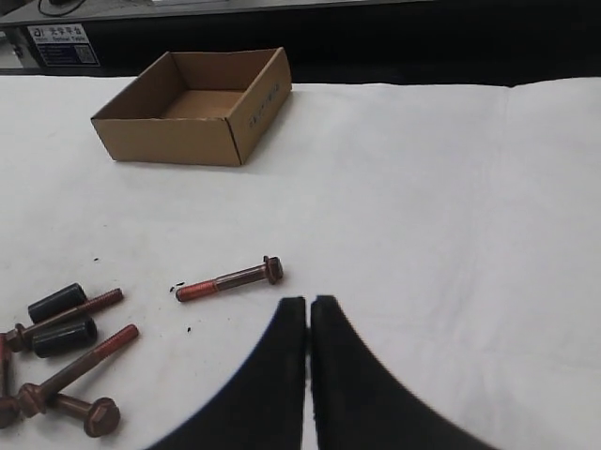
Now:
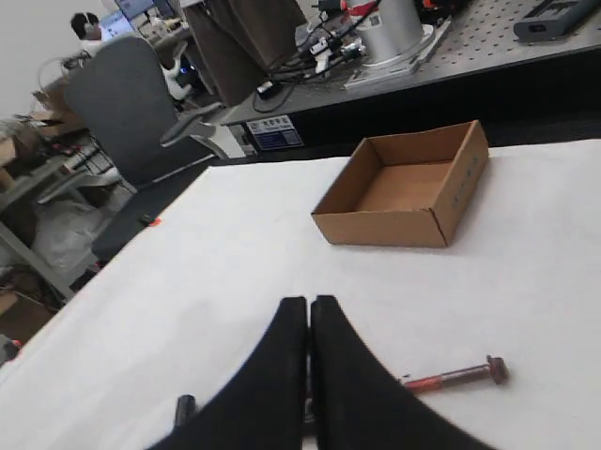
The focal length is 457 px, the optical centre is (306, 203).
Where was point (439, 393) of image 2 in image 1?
[213, 297]
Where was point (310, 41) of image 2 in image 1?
out of view
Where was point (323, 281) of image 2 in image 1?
[98, 198]
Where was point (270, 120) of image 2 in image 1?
[59, 28]
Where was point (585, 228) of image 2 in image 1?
[366, 152]
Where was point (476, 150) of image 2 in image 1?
[279, 77]
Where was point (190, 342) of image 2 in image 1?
out of view
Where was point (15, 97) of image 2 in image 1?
out of view
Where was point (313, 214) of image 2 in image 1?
[93, 119]
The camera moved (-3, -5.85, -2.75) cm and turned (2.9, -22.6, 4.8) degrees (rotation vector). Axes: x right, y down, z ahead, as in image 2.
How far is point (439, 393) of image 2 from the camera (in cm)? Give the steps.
In image 1: (213, 297)
Lens distortion: small
Without the rotation = (213, 297) rotated by (-2.9, 22.6, -4.8) degrees = (405, 322)
Disparity in y = 322 − 393 = -71 px
Pixels from centre = 322 − 203 = 119 px
Depth = (focal length × move down − pixels from centre × move ahead) / disparity = (457 × (-5.85) − 119 × (-2.75)) / (-71) = (-2673.45 − (-327.25)) / (-71) = -2346.2 / (-71) = 33.0 cm
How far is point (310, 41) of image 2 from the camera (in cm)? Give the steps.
In image 1: out of view, so can't triangulate
Depth by eye ≈ 87.9 cm
